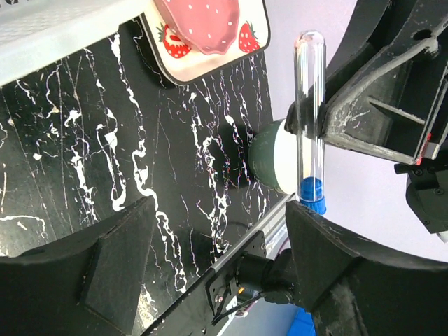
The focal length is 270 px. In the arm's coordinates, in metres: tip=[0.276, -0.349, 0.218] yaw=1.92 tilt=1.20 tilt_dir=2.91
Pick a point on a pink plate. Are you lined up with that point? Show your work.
Pink plate: at (210, 21)
Spot straight below the gripper: (52, 191)
Offset right in the image ≈ 0.214 m
Offset up in the image ≈ 0.267 m
Image right, in the arm's axes = (cos(yaw), sin(yaw)) = (cos(1.92), sin(1.92)) = (-0.342, 0.940)
Image up, in the arm's axes = (-sin(yaw), cos(yaw)) = (-0.940, -0.342)
Move = offset right × image right + offset up × image up = 0.214 × (-0.342, 0.940) + 0.267 × (-0.940, -0.342) = (-0.324, 0.110) m
Goal = tip + move = (0.276, -0.349) + (-0.324, 0.110) = (-0.048, -0.239) m
Distance to move = √((-0.324)² + 0.110²) = 0.342 m
Lined up (within 0.02 m)? 0.342 ≥ 0.02, so no
